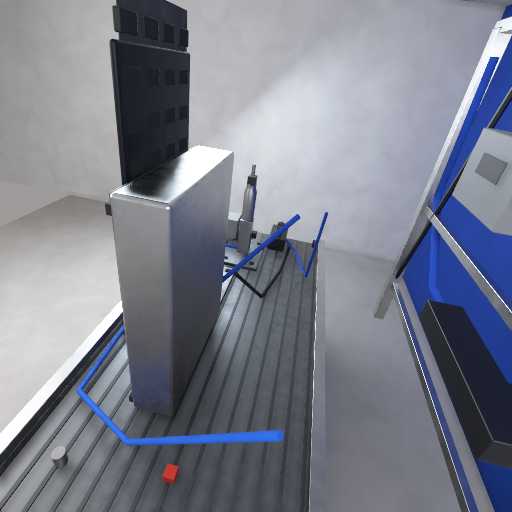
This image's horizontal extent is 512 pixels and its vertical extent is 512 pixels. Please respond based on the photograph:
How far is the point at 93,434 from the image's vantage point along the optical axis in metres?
1.213

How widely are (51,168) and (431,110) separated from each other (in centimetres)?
532.5

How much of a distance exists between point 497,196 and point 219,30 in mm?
3710

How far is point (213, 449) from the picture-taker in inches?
48.19

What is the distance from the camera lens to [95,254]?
12.190ft

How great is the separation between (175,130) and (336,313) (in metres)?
2.713

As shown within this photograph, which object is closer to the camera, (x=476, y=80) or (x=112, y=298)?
(x=476, y=80)

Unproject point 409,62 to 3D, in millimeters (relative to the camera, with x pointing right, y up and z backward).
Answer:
(1658, 2090, -3393)

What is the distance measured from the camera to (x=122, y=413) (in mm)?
1297

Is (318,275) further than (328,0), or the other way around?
(328,0)

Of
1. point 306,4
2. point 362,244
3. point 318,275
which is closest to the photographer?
point 318,275

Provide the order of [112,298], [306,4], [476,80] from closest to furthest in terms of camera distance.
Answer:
[476,80]
[112,298]
[306,4]

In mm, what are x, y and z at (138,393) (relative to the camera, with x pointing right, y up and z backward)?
(-473, -553, -1263)

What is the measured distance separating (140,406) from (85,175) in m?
4.500

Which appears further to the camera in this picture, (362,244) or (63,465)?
(362,244)

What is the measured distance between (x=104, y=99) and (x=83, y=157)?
0.953m

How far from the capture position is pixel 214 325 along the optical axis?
1.785 m

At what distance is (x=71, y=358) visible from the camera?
56.30 inches

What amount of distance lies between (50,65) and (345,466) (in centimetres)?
546.4

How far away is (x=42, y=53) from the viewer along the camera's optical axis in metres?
4.051

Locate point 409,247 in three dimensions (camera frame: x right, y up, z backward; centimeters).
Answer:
(86.4, 4.8, -176.7)

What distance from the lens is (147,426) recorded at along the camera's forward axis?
1.258 m

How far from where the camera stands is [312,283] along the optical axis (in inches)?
89.50
